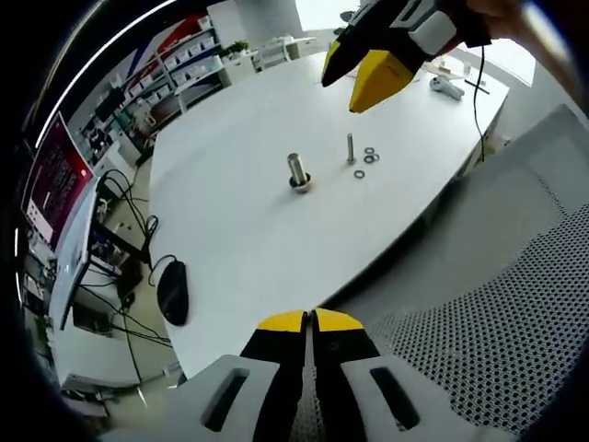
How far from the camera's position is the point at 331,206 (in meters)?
0.29

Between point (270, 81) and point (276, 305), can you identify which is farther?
point (270, 81)

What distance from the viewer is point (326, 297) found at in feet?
0.74

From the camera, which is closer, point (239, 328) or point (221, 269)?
point (239, 328)

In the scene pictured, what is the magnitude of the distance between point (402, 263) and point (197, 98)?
5.48 m

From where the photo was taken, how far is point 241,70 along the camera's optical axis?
2122 mm

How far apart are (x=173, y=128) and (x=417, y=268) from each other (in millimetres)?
1076

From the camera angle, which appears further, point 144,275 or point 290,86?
point 144,275

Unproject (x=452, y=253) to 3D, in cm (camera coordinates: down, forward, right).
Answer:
(4.2, 21.9, 21.0)

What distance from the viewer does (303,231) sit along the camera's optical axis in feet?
0.92

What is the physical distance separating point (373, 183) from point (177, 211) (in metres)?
0.40

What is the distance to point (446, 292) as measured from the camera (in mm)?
194

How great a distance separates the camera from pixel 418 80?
0.54 meters

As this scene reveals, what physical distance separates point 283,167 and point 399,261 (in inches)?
10.25

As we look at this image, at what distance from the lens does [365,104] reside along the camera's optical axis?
0.10 meters

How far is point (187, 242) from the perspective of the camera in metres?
0.32

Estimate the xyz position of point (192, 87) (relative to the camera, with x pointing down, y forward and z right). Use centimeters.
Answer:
(-339.9, 337.4, -280.9)

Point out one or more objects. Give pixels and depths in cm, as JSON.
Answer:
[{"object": "white table", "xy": [230, 213], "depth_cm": 32.8}, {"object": "threaded stud", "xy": [296, 171], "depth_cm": 28.1}]
